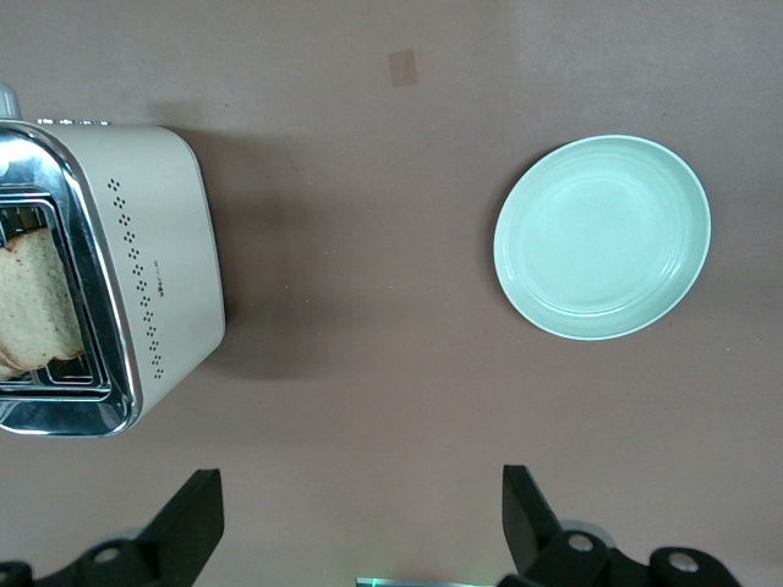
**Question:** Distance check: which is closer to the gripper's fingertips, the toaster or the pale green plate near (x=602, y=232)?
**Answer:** the toaster

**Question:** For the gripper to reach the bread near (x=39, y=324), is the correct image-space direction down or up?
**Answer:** up

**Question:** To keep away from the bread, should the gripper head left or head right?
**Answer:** right

